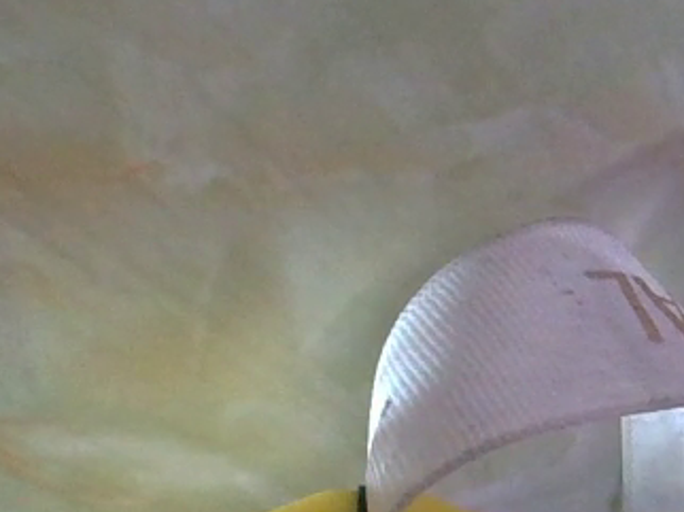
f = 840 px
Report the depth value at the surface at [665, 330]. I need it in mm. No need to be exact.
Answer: 87 mm.
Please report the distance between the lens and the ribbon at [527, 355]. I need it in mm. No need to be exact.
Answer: 82 mm.
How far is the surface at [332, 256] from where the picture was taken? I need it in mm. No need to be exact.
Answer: 88 mm.
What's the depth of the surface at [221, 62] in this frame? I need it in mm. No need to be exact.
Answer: 71 mm.
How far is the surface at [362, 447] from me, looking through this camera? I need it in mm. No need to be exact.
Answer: 109 mm.
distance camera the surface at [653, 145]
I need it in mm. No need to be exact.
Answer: 96 mm.
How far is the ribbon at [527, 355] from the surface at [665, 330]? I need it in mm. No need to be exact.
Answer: 16 mm.
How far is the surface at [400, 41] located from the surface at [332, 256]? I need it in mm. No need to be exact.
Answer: 24 mm.
